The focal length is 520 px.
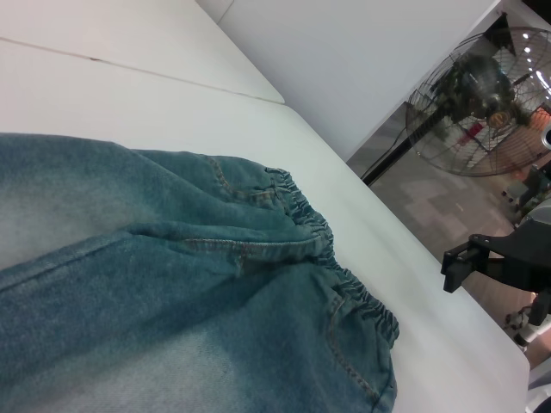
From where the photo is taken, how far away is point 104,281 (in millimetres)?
288

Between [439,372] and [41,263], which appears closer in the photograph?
[41,263]

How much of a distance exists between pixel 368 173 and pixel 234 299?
5.428 ft

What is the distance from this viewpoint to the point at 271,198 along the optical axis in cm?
53.7

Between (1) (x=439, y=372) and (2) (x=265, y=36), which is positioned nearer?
(1) (x=439, y=372)

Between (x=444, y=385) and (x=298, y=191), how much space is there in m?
0.252

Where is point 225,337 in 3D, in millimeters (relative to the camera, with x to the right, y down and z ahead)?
(-30, 86, 353)

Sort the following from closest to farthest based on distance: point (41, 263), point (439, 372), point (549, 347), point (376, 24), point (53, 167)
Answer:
point (41, 263)
point (53, 167)
point (439, 372)
point (376, 24)
point (549, 347)

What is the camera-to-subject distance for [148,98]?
0.575 metres

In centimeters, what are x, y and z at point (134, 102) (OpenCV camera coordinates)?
(-14.0, -11.1, 54.6)

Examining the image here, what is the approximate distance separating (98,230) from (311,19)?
2.450 ft

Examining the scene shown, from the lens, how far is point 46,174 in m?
0.331

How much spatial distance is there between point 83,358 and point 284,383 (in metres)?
0.152

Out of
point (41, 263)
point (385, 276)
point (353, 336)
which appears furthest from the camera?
point (385, 276)

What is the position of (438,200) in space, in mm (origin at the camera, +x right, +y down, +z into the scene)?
(1171, -59, 3659)

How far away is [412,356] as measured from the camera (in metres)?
0.544

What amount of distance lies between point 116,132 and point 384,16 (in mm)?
612

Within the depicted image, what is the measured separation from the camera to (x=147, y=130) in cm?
52.0

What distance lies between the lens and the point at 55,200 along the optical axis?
13.09 inches

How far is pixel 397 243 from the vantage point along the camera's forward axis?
0.783 metres

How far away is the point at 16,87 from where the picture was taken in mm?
425

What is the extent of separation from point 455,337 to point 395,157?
132.4 cm

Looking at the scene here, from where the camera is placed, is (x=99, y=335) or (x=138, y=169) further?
(x=138, y=169)
